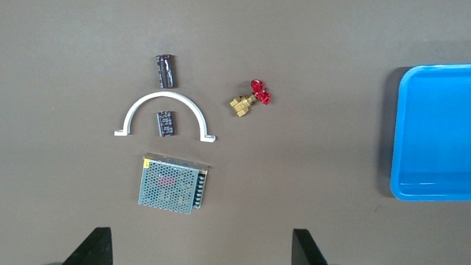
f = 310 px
planar fingertip move to the red-handled valve near (x=240, y=103): right by 1.8 in; up by 3.0 in
remaining stroke from the jaw tips to the red-handled valve near (x=240, y=103): 16.7 in
